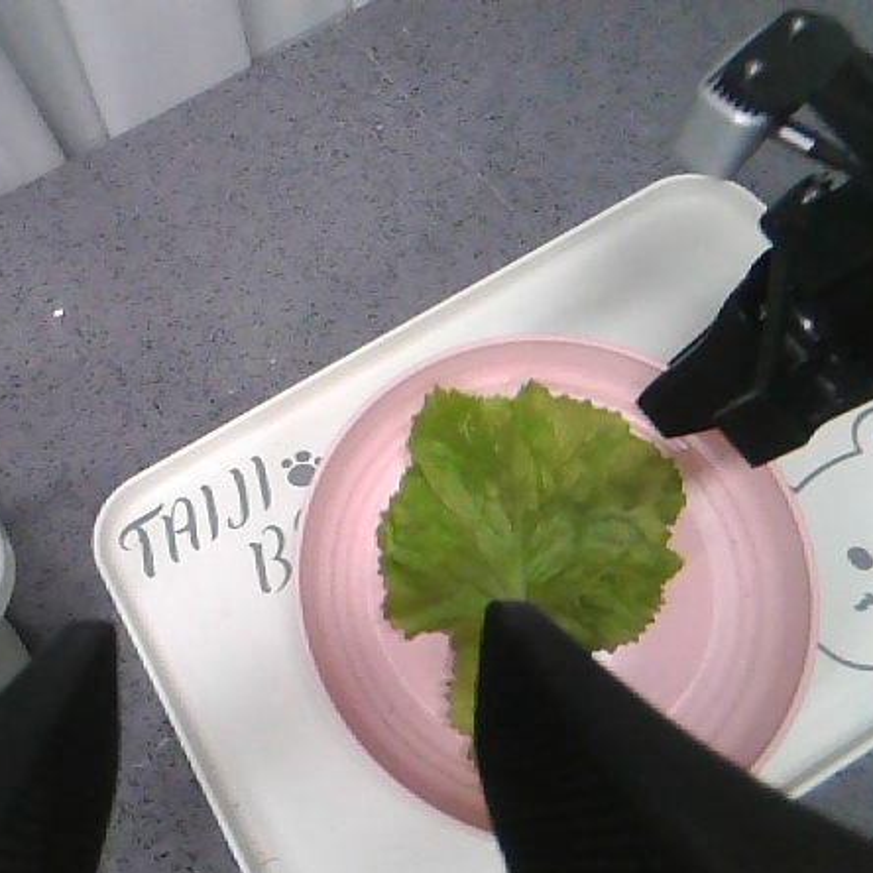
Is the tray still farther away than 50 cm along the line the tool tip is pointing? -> no
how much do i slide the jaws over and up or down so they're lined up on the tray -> right by 2 cm, down by 23 cm
